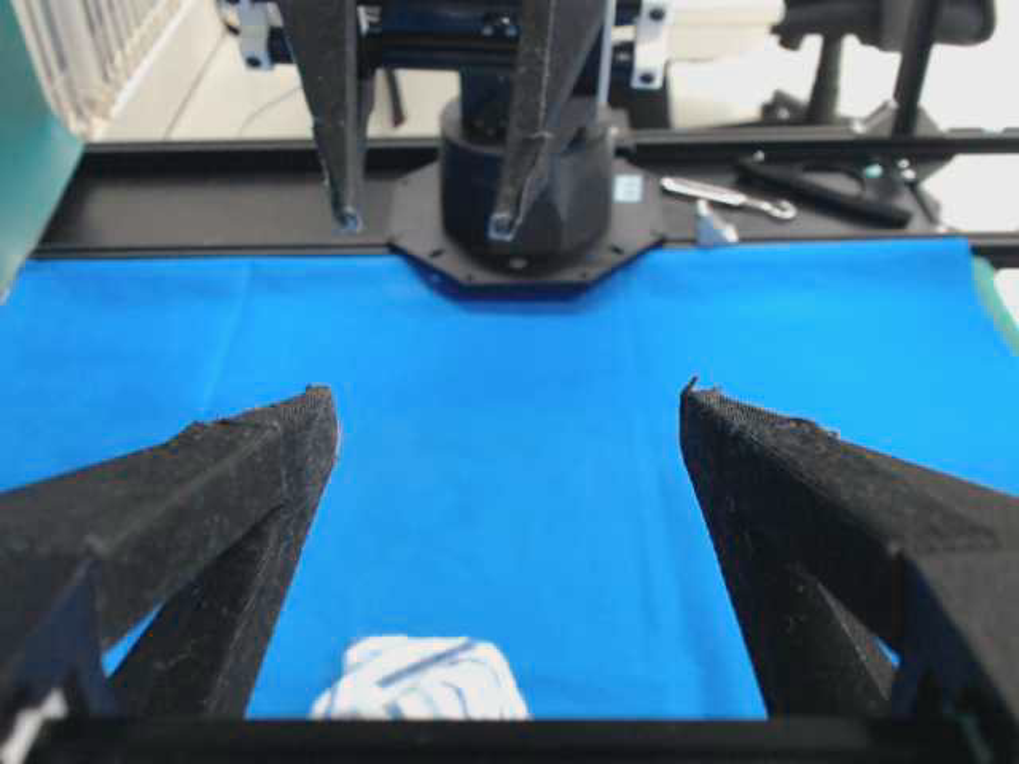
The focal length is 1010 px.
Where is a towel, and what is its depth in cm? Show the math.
Location: (422, 697)
Endpoints: (336, 678), (516, 678)
Apparent size = 516 − 336 = 180 px
Actual size ≈ 7.5 cm
Depth = focal length × actual size / apparent size = 1010 × 7.5 / 180 = 42.1 cm
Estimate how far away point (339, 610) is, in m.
0.494
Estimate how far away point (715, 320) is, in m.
0.671
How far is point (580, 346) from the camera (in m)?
0.654
